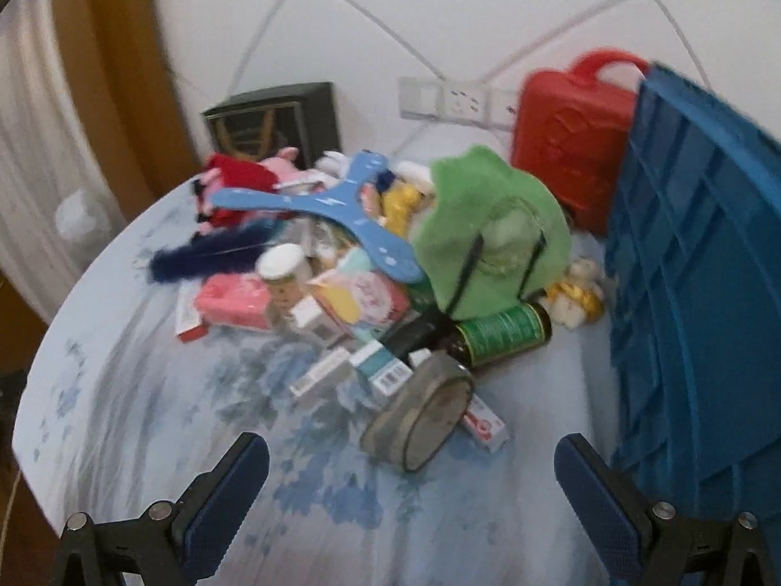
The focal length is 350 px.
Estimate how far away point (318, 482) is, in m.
0.274
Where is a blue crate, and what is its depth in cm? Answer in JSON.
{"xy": [708, 416], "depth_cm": 11.0}
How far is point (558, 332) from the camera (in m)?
0.352
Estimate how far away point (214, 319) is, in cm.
36.1
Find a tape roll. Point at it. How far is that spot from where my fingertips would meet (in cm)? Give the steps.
Where the fingertips would meet: at (416, 428), depth ≈ 12.9 cm
Tape roll: at (423, 413), depth ≈ 25.5 cm
Ahead = object depth - fingertip depth = 25.5 - 12.9 = 12.6 cm
Right of the fingertips ≈ 0.6 cm
Down from the fingertips ≈ 2.4 cm
Total distance = sqrt(ahead^2 + right^2 + down^2) = sqrt(12.6^2 + 0.6^2 + 2.4^2) = 12.8 cm
